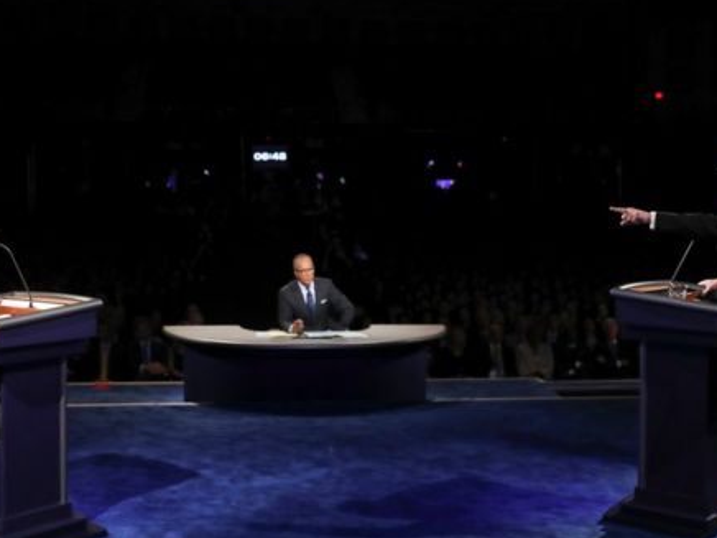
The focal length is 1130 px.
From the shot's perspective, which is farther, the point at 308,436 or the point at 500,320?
the point at 500,320

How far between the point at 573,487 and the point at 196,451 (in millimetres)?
1791

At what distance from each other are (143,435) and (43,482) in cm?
186

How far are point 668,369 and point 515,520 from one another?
0.81 metres

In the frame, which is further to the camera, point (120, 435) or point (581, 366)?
point (581, 366)

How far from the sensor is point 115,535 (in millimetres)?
4040

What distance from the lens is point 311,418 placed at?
618cm

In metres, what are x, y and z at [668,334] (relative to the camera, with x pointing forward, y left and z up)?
(4.04, -1.11, -0.24)

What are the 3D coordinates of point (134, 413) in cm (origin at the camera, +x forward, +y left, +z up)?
(627, 125, -80)

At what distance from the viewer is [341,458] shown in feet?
17.2

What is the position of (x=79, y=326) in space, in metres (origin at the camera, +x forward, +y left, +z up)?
(3.90, 0.96, -0.20)

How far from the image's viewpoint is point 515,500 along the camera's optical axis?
454 cm

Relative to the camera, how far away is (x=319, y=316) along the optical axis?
7227 mm

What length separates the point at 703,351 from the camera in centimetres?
400

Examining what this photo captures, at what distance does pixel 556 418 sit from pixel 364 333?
1.35 m

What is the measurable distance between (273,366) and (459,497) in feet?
7.23

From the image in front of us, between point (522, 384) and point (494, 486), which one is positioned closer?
point (494, 486)

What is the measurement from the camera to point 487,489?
15.5ft

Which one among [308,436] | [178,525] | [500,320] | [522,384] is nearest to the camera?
[178,525]

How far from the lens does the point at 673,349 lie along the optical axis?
13.3ft

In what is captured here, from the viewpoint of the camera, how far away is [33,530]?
3816 millimetres

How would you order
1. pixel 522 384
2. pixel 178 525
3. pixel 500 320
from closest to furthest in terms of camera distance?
pixel 178 525
pixel 522 384
pixel 500 320

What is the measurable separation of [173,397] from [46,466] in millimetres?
3008
